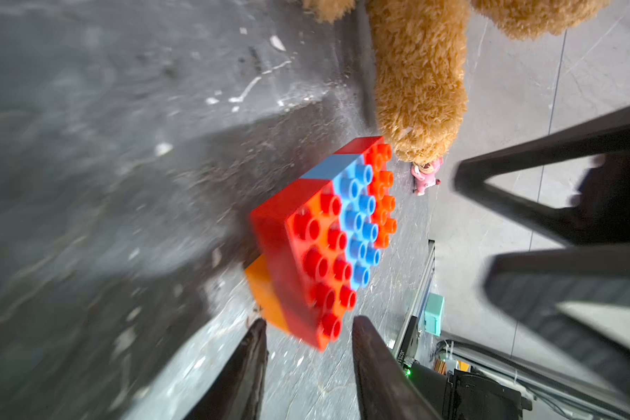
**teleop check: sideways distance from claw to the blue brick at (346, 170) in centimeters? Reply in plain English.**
With respect to the gripper tips, the lateral displacement of the blue brick at (346, 170) is 1.5 cm right.

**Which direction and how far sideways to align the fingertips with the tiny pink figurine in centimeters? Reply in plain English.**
Measured left/right from the fingertips, the tiny pink figurine sits 17.0 cm right.

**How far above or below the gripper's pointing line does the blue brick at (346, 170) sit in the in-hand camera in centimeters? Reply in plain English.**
From the hand camera's perspective, the blue brick at (346, 170) is offset from the gripper centerline by 5.2 cm up.

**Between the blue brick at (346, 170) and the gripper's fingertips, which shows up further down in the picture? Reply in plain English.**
The gripper's fingertips are further down in the picture.

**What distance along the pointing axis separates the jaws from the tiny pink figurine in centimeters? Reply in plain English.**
Counting only the direction the gripper points, the tiny pink figurine is ahead of the jaw tips by 27.6 cm.

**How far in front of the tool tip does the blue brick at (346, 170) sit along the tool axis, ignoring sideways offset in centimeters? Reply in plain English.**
For the fingertips to be even with the blue brick at (346, 170), the arm must advance 3.8 cm.

